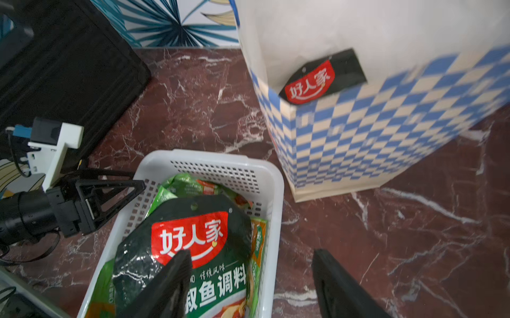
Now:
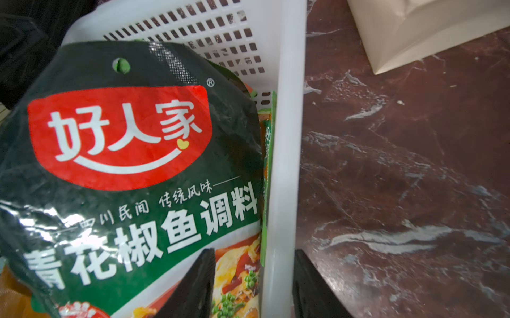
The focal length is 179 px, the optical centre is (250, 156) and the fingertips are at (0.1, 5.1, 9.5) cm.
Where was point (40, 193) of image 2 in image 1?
[148, 270]
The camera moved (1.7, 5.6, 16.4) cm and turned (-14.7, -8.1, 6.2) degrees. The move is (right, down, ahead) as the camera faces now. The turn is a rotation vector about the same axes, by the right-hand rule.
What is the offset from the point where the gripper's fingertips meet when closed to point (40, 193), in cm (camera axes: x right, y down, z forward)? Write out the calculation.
Same point in image 1: (148, 270)
Lens distortion: small
Corrected for the turn = (148, 270) rotated by (14.7, 8.1, -6.2) degrees = (197, 216)
Parallax in x = 197 - 40 = 157 px
Pixels from centre = 197 - 250 = -53 px
Depth = (focal length × move right - pixels from centre × move ahead) / parallax = (179 × 1.7 - (-53) × 16.4) / 157 = (304.3 - (-869.2)) / 157 = 1173.5 / 157 = 7.5 cm
Right of the camera ≈ -8.9 cm
Down from the camera ≈ 1.4 cm
From the fingertips = (right, down, depth) - fingertips = (-8.9, 1.4, 7.5) - (0.1, 5.1, 9.5) = (-9.0, -3.7, -2.0) cm
Would closing now pinch that exact spot? no
